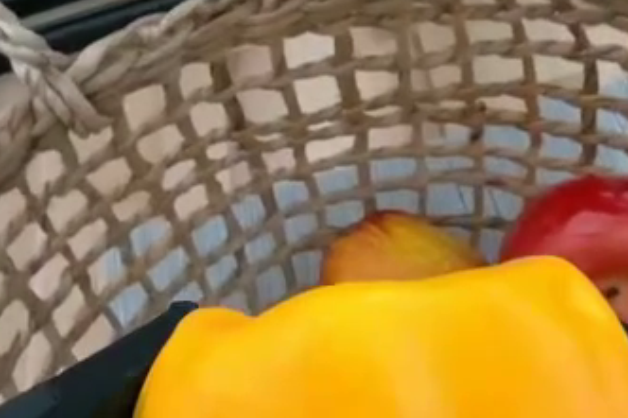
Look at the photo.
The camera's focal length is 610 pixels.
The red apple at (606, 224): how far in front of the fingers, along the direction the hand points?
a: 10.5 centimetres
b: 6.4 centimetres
a
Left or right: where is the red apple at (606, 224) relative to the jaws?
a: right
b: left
a
